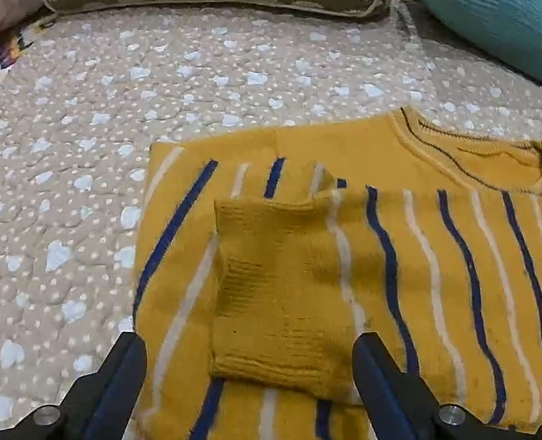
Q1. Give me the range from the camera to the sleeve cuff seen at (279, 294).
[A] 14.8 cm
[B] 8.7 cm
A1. A

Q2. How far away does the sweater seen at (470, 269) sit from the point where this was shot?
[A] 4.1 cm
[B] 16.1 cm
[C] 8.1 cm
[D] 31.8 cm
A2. B

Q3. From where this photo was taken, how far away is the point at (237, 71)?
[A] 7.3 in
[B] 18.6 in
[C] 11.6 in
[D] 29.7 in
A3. C

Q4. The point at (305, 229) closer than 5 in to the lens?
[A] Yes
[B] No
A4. B

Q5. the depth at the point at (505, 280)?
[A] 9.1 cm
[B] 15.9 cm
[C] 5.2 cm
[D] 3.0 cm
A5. B

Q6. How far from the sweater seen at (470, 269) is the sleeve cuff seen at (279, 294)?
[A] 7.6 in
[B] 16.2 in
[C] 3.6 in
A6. C

